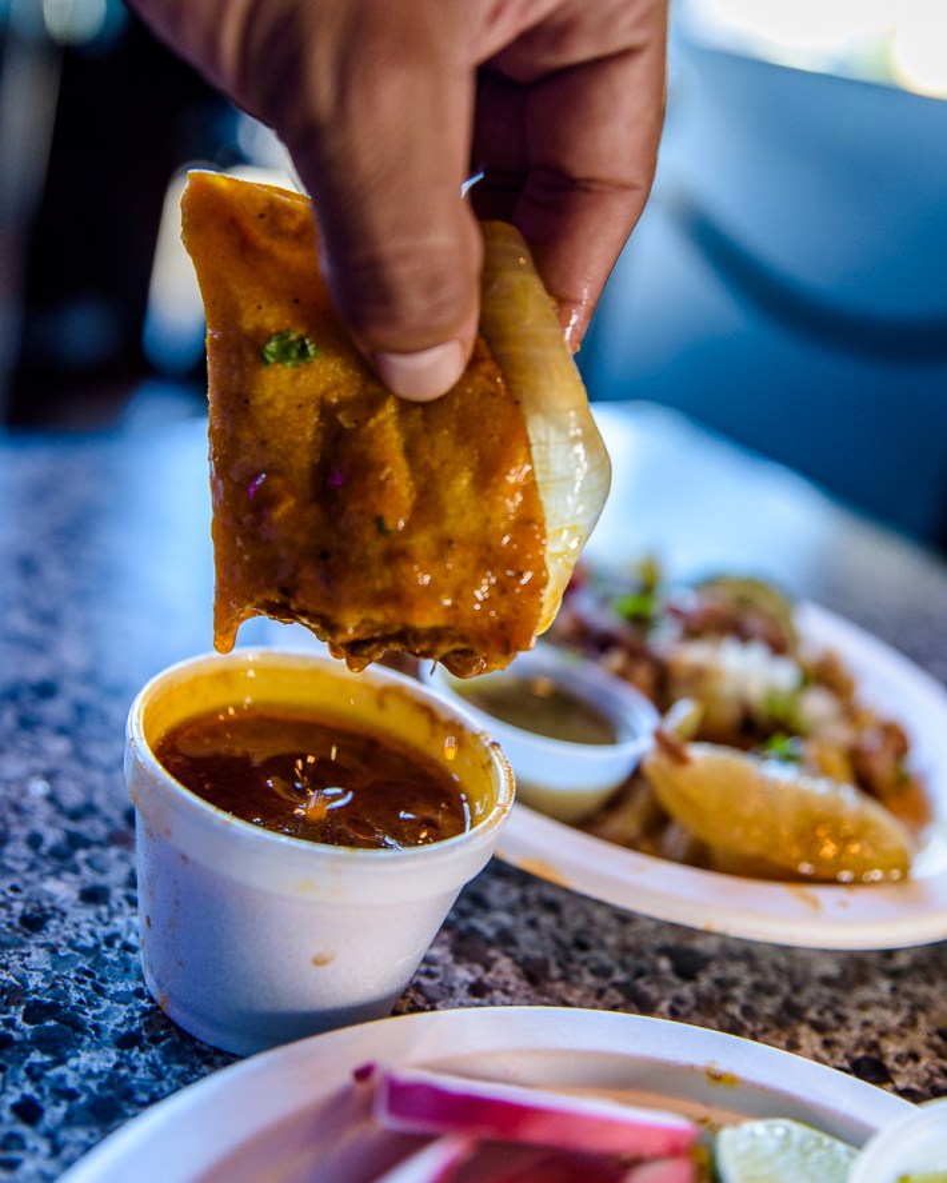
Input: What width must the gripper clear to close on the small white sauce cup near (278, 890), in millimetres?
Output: 74 millimetres
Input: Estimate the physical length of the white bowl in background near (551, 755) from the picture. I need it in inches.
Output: 2.3 inches
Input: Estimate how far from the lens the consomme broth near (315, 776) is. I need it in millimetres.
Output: 361 millimetres
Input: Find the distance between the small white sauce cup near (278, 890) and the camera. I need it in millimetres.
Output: 322 millimetres
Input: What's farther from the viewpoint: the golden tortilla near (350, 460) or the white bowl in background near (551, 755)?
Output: the white bowl in background
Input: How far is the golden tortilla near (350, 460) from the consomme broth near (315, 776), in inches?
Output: 2.7 inches
